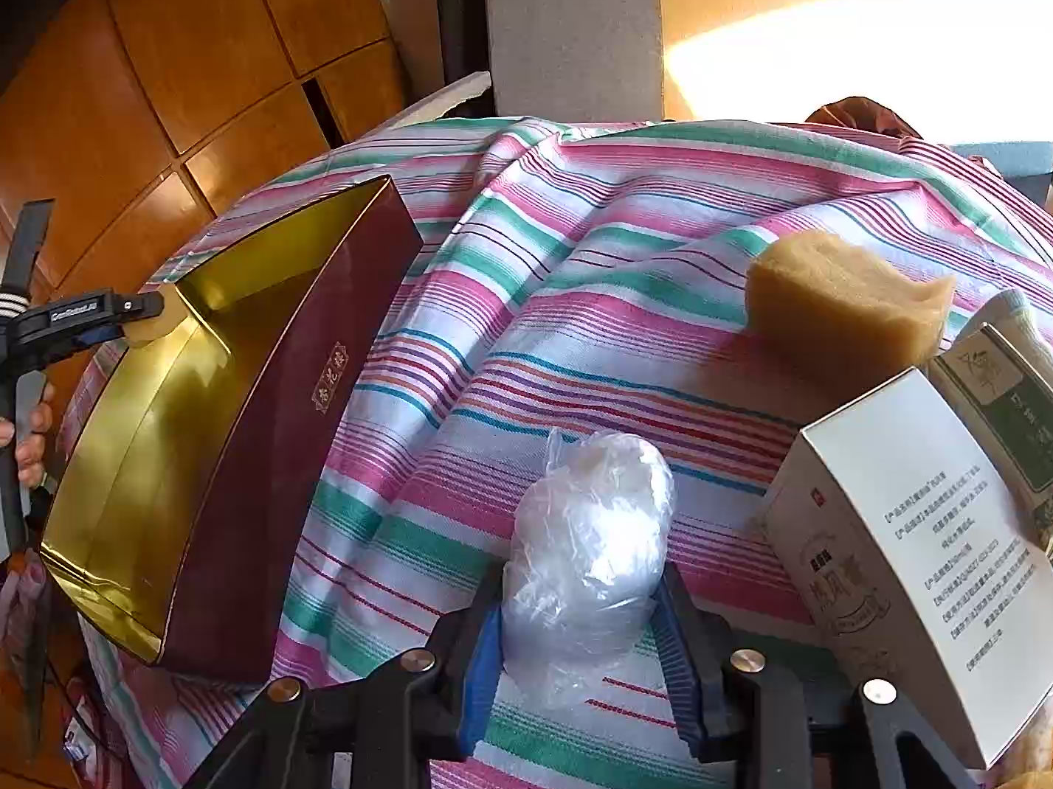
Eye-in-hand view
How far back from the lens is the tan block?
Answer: 12.7cm
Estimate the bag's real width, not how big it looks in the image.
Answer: 3.6cm
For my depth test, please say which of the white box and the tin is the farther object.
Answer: The tin
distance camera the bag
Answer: 10.0cm
